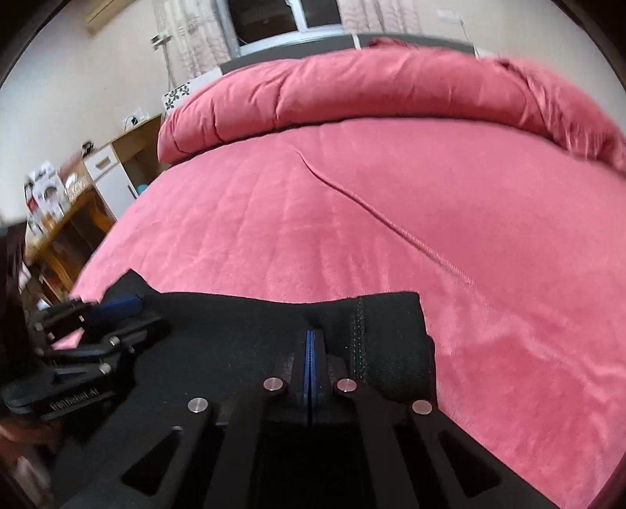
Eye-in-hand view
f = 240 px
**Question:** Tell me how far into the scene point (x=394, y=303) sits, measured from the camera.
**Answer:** approx. 12.5 centimetres

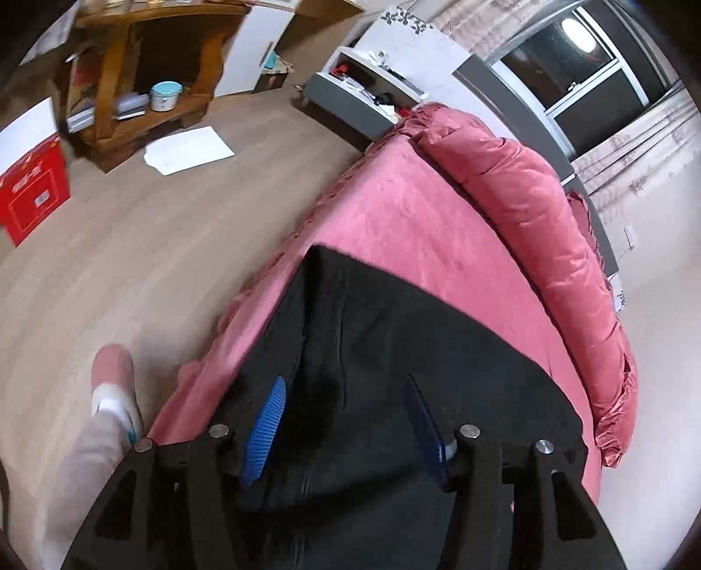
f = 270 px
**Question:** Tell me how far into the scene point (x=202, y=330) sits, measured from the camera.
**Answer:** approx. 59.7 centimetres

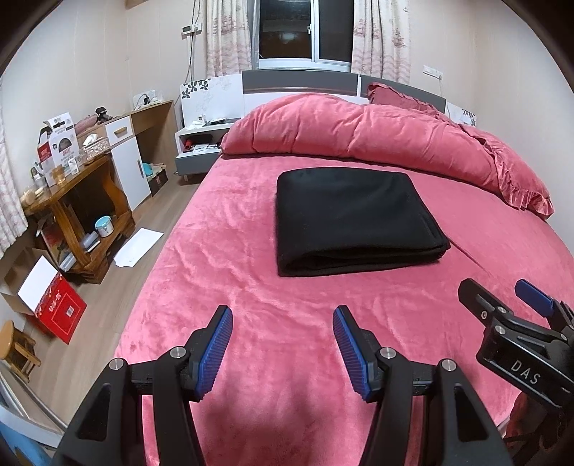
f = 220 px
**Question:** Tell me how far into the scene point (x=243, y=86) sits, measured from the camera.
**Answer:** approx. 140.2 centimetres

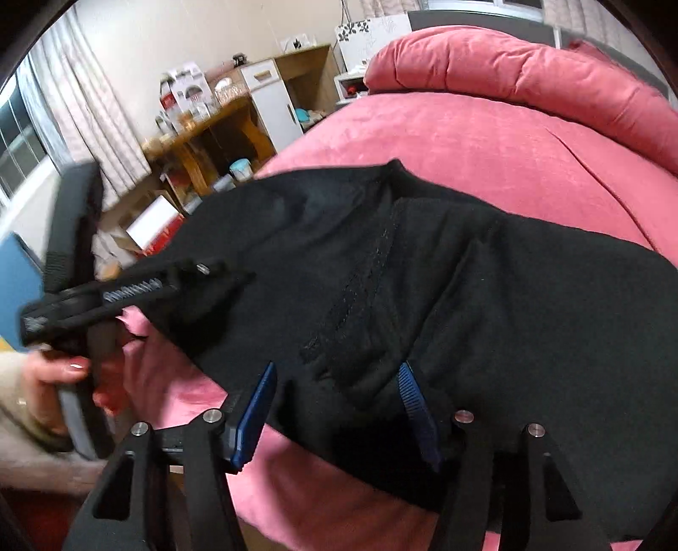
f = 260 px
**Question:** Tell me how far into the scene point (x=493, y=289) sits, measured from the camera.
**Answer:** approx. 14.2 centimetres

